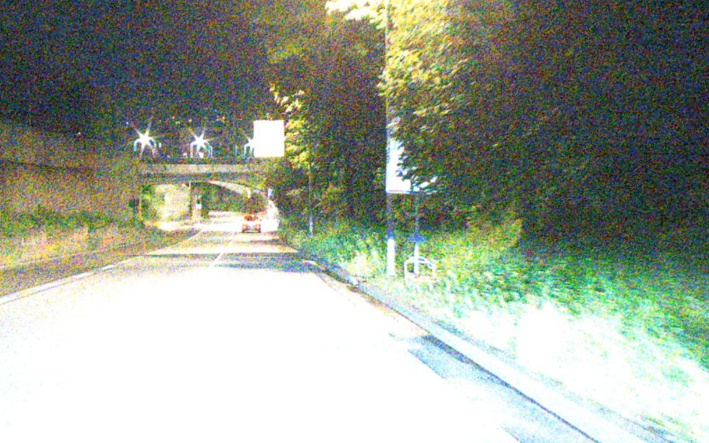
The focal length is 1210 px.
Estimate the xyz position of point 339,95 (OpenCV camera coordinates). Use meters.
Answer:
(-0.59, -4.64, 46.85)

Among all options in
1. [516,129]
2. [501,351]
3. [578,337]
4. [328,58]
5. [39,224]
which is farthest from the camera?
[39,224]

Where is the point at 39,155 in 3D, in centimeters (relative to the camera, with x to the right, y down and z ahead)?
(-1791, -357, 6806)

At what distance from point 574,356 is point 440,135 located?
6320mm

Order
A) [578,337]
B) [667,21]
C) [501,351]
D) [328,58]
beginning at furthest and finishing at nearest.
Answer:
[328,58] → [667,21] → [501,351] → [578,337]

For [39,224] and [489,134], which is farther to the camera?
[39,224]

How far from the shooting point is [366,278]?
2873 cm

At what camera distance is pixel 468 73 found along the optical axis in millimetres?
17435

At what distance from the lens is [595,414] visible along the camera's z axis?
9.00 metres

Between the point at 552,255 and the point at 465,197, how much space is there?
347 centimetres

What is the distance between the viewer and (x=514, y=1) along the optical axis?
18720 millimetres

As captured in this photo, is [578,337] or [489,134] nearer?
[578,337]

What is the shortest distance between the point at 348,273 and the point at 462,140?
52.5ft

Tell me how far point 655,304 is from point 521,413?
11.0ft

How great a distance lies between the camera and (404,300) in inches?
827

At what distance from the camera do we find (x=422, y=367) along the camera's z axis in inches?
519

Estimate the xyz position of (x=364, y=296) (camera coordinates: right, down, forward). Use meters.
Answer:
(0.20, 1.46, 24.63)

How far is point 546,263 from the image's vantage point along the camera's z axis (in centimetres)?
1976

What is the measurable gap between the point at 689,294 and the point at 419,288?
10743mm

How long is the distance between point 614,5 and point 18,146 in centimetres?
5122

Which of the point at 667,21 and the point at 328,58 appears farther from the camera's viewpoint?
the point at 328,58

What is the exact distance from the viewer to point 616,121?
1882cm

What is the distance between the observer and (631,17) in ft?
50.5
